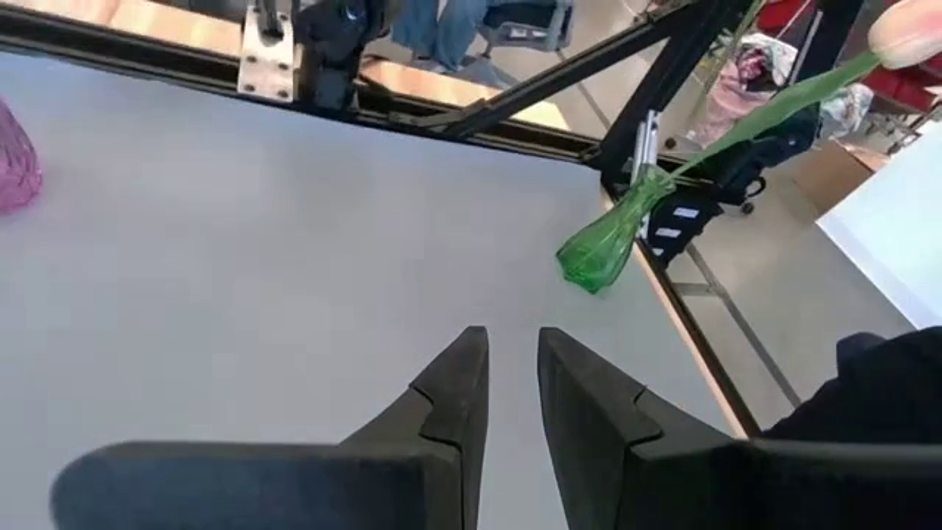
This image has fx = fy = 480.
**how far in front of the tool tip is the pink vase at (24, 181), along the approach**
About 8.4 inches along the axis.

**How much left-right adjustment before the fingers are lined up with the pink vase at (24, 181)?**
Estimate: 12.1 inches left.

